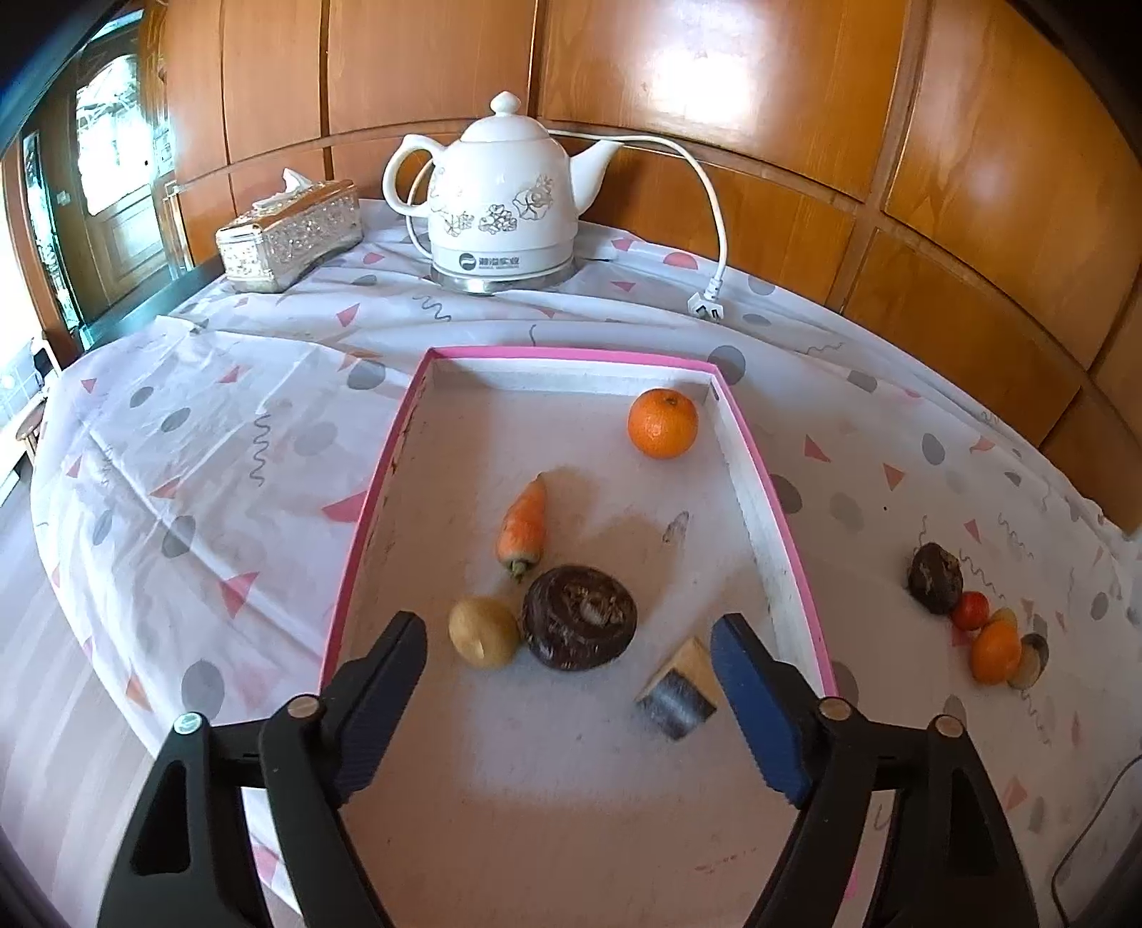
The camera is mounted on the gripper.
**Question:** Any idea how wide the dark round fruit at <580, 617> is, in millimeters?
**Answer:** 45

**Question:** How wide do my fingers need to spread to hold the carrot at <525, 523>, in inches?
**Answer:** 0.7

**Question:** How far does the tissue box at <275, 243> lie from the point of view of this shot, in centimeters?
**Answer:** 35.6

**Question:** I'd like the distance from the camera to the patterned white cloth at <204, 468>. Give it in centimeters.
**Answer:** 22.2

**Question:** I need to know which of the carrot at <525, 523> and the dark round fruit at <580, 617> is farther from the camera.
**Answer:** carrot

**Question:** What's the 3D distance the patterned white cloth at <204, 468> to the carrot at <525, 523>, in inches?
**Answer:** 9.2

